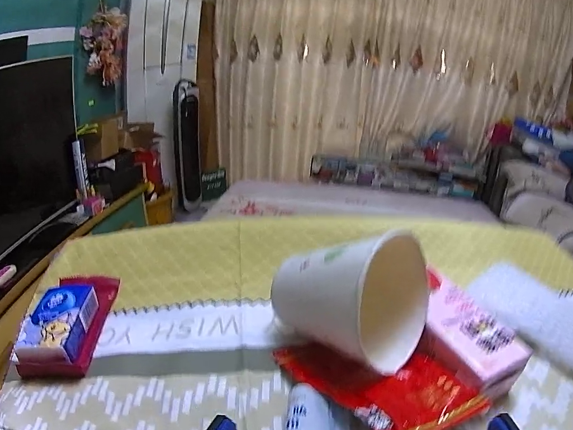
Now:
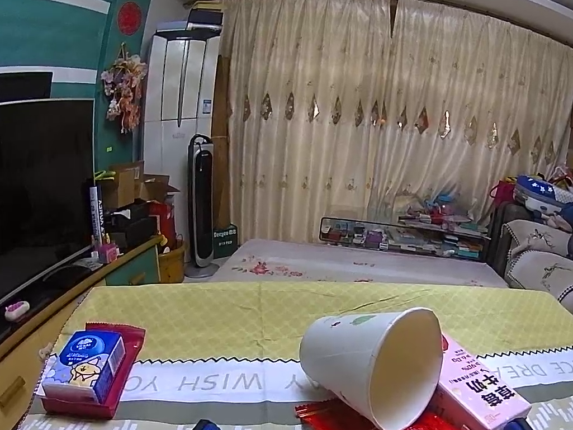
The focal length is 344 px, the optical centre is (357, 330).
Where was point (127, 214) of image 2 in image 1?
[112, 165]
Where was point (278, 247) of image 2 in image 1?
[268, 187]
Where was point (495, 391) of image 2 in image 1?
[490, 337]
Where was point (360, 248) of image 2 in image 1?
[352, 186]
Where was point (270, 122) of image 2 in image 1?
[257, 63]
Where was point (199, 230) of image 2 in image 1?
[187, 174]
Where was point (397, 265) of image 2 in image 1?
[389, 203]
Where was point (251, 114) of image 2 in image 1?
[238, 56]
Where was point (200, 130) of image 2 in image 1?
[185, 75]
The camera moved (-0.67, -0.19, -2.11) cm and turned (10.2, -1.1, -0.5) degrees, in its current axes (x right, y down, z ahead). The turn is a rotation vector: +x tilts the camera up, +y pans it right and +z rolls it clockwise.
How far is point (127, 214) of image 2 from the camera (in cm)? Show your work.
In image 1: (112, 165)
Lens distortion: too large to triangulate
Depth: about 149.6 cm
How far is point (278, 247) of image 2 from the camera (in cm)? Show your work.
In image 1: (268, 187)
Lens distortion: too large to triangulate
Depth: about 227.9 cm
